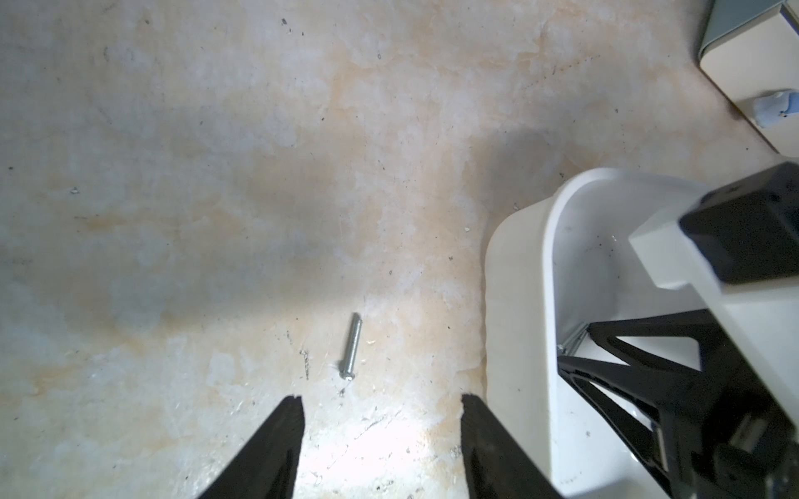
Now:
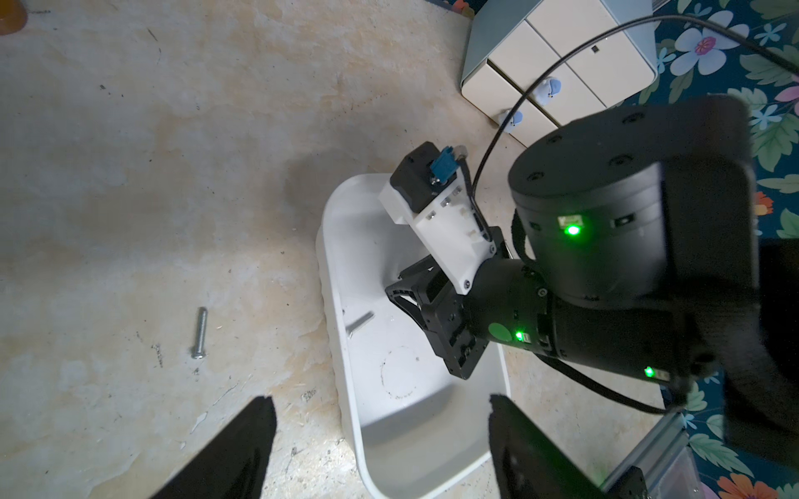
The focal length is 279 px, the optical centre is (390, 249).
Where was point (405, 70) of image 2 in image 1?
[627, 23]
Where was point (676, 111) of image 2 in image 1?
moved
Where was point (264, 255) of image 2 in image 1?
[429, 258]
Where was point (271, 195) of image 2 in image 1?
[447, 181]
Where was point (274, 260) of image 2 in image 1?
[440, 268]
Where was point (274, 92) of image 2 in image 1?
[465, 43]
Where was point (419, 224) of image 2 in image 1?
moved
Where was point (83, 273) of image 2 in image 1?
[242, 249]
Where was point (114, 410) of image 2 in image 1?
[256, 421]
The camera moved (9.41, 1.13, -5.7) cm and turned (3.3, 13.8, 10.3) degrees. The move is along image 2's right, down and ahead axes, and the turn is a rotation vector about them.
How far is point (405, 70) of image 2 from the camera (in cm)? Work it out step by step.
Same point in image 1: (627, 23)
Lens distortion: small, but non-square pixels can throw off triangulation
Depth by eye ≈ 36.9 cm
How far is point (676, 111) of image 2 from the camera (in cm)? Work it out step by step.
Same point in image 1: it moved, so can't triangulate
Depth by eye ≈ 9.2 cm
